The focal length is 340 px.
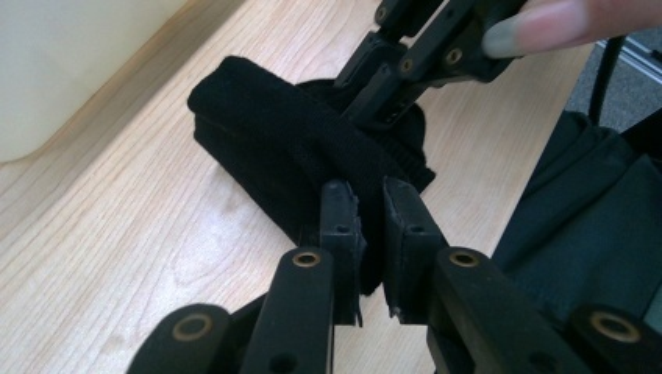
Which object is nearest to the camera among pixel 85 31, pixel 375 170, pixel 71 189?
pixel 375 170

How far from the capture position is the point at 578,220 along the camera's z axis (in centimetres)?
24.7

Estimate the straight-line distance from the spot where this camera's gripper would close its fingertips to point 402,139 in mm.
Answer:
67

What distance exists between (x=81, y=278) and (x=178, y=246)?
44mm

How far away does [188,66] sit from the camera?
7.30 inches

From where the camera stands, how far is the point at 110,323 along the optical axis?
0.504 feet

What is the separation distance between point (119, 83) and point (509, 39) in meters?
0.183

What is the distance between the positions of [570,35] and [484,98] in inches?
4.41

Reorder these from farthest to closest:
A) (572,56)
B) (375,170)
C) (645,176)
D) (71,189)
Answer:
1. (645,176)
2. (572,56)
3. (71,189)
4. (375,170)

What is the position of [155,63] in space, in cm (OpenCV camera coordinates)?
(-9.6, -6.8, 18.3)

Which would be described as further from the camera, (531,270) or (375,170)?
(531,270)

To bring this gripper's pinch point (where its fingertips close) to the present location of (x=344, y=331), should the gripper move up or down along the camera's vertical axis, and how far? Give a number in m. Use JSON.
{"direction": "down", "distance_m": 0.063}

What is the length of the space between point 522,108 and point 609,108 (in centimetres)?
116.7

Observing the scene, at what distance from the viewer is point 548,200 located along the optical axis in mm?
255

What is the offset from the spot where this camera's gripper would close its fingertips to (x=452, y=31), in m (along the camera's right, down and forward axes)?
(0.033, -0.062, 0.006)

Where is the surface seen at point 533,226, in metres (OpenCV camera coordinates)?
(0.149, 0.029, 0.248)

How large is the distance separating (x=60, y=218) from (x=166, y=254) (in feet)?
0.174

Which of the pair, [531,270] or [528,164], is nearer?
[528,164]

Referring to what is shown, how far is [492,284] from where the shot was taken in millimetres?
62

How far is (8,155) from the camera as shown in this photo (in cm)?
15.2

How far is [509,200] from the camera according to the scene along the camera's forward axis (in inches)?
7.50

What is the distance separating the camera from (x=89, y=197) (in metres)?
0.164

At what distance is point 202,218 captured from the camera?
0.554 feet

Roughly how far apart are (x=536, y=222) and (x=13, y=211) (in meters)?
0.316

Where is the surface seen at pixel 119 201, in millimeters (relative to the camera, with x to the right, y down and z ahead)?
(-104, 7, 166)

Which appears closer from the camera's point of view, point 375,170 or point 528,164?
point 375,170

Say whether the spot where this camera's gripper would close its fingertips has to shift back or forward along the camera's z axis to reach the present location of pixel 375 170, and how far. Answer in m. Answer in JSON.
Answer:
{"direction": "back", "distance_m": 0.023}
